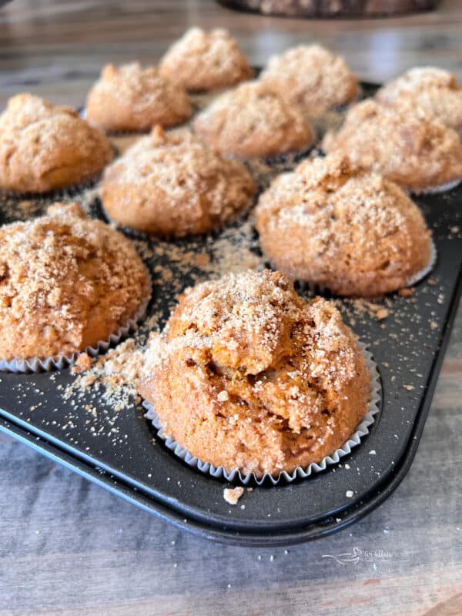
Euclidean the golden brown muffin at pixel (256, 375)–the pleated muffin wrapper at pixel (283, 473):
30 millimetres
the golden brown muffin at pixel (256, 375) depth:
244 millimetres
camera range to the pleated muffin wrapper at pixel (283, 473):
236 millimetres
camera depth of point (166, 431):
248 millimetres
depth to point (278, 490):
233 millimetres
